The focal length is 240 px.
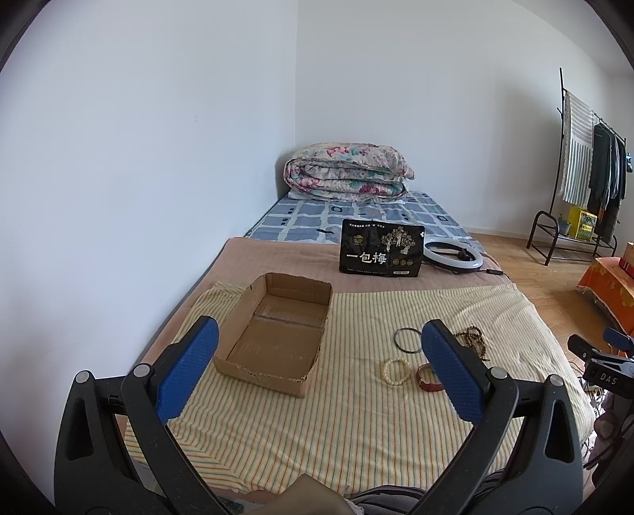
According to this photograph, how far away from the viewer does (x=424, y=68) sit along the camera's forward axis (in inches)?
52.87

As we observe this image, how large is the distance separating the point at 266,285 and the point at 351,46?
181.0cm

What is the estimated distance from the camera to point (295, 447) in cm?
26.7

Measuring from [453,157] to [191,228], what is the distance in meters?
1.879

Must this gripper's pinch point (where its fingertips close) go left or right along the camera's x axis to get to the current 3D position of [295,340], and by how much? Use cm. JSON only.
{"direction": "left", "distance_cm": 4.3}

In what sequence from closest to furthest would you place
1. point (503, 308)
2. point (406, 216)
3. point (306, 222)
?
point (503, 308) → point (306, 222) → point (406, 216)

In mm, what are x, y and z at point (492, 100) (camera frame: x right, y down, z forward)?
(1444, -1237, 1340)

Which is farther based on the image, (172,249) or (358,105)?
(358,105)

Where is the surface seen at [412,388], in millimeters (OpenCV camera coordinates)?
(165, 242, 354)

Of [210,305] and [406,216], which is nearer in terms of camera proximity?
[210,305]

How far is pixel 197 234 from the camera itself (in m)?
0.632

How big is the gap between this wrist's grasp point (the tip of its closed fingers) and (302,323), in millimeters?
387

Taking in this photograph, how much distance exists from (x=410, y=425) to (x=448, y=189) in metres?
1.890

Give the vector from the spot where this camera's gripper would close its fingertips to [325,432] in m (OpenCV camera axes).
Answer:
(0.012, 0.238, 0.163)

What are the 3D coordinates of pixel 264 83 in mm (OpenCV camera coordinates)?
(-254, -799, 955)

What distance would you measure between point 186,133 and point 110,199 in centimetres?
28.3

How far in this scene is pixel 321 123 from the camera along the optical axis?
164.4cm

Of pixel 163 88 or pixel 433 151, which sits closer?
pixel 163 88

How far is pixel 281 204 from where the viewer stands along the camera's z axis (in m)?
1.336

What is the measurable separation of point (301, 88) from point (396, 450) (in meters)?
1.979

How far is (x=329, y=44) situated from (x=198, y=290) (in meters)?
1.846

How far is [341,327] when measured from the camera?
1.644 feet

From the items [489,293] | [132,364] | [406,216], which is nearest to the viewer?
[132,364]

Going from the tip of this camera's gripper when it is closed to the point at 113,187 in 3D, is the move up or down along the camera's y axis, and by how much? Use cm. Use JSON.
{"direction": "up", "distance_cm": 14.6}

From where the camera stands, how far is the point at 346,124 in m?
1.630

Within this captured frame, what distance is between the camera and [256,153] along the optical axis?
1000 mm

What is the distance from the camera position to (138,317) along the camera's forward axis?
1.305 ft
